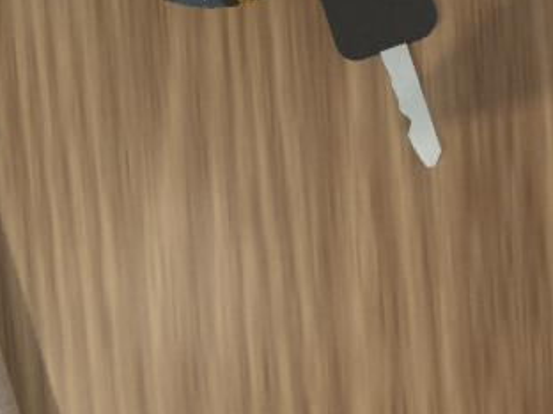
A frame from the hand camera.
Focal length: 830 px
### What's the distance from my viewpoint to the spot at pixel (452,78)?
It's roughly 8.3 inches from the lens.

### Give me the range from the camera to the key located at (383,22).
About 8.2 inches from the camera.

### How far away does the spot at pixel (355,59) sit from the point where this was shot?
Roughly 8.3 inches from the viewpoint.

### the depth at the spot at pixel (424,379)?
Its depth is about 8.3 inches.

